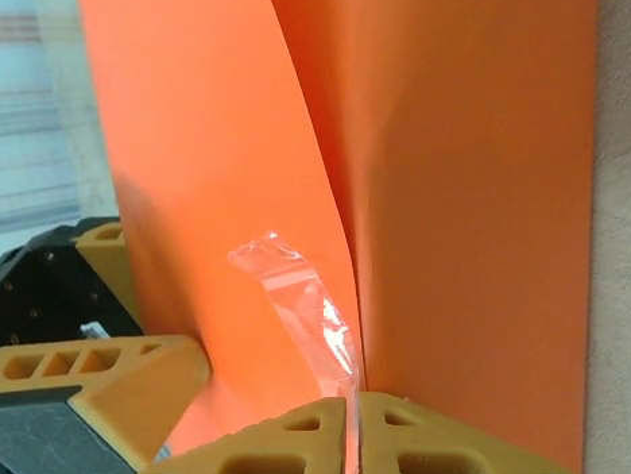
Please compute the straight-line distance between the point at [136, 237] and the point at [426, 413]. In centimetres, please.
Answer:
Around 14.2 centimetres.
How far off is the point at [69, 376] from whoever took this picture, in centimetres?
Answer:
It's 16.1 centimetres away.
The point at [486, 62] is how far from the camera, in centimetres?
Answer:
8.7 centimetres from the camera.
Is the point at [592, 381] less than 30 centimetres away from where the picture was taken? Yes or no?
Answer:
yes
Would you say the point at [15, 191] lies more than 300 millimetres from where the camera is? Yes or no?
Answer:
yes
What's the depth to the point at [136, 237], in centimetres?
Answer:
About 19.5 centimetres from the camera.
